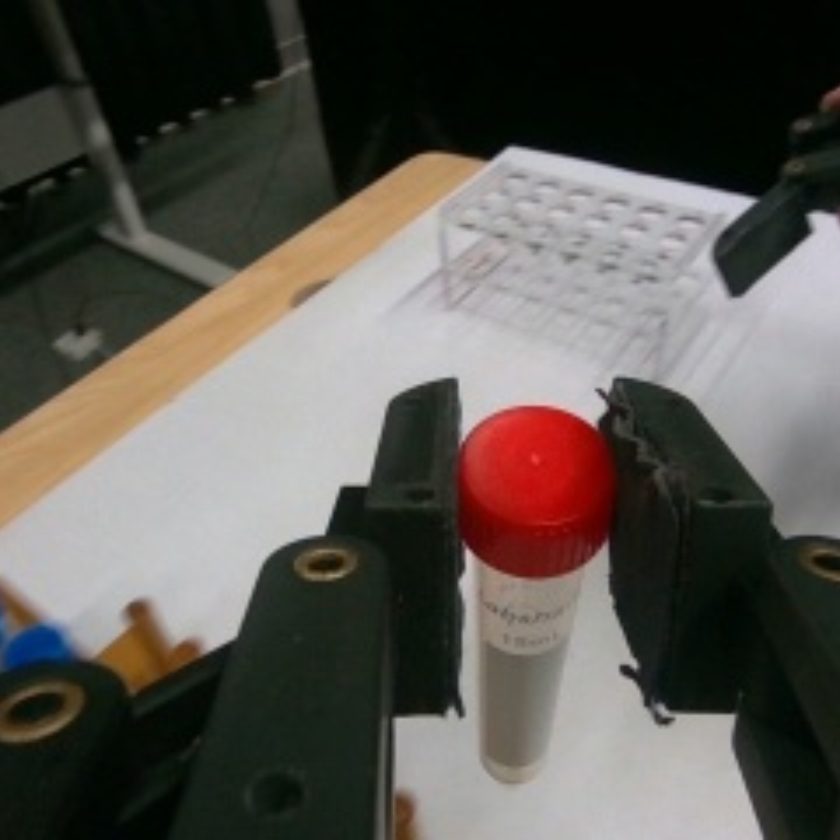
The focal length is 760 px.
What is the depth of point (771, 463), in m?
0.395
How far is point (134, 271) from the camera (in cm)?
175.6
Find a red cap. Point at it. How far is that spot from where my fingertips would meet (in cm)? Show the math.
Where the fingertips would meet: at (531, 465), depth ≈ 11.2 cm
Red cap: at (537, 481), depth ≈ 8.9 cm
Ahead = object depth - fingertip depth = 8.9 - 11.2 = -2.3 cm
Right of the fingertips ≈ -0.2 cm
Down from the fingertips ≈ 0.0 cm
Straight-line distance = √(ahead² + right² + down²) = √((-2.3)² + (-0.2)² + 0.0²) = 2.3 cm
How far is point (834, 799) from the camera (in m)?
0.064
